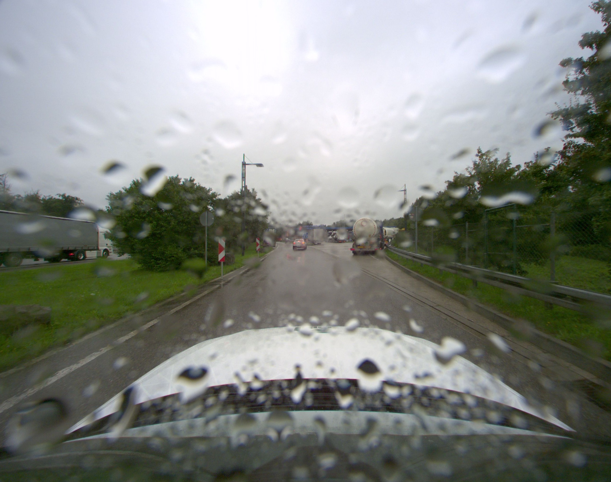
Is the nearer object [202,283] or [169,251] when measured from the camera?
[202,283]

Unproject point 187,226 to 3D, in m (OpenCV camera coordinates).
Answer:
(-6.27, -0.68, 11.71)

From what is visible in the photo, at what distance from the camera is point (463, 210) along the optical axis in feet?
64.9

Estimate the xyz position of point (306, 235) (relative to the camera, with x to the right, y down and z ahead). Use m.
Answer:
(-0.78, -0.98, 60.22)

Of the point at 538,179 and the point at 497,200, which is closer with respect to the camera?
the point at 538,179

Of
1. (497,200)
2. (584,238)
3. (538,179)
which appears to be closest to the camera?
(584,238)

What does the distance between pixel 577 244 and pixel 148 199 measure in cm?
1765

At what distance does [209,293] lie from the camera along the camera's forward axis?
8.67 metres

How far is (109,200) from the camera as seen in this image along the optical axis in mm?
11893

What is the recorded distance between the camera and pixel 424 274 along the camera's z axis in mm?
8103

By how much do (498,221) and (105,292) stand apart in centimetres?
2188

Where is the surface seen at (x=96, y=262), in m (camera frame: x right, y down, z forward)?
(-17.25, 1.84, 18.47)

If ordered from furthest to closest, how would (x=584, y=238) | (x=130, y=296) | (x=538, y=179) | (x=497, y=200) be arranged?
(x=497, y=200)
(x=538, y=179)
(x=584, y=238)
(x=130, y=296)

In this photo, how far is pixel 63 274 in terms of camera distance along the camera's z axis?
43.5 feet

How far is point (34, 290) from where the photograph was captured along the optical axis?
7.35 meters

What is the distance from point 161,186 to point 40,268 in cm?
1050

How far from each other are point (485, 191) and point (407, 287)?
1548 cm

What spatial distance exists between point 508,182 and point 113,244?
81.1 ft

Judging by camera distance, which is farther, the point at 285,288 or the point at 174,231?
the point at 174,231

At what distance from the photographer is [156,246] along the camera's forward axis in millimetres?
11635

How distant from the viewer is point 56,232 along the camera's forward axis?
65.8 ft

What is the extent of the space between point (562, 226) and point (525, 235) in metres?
12.7

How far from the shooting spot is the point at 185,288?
23.1 feet
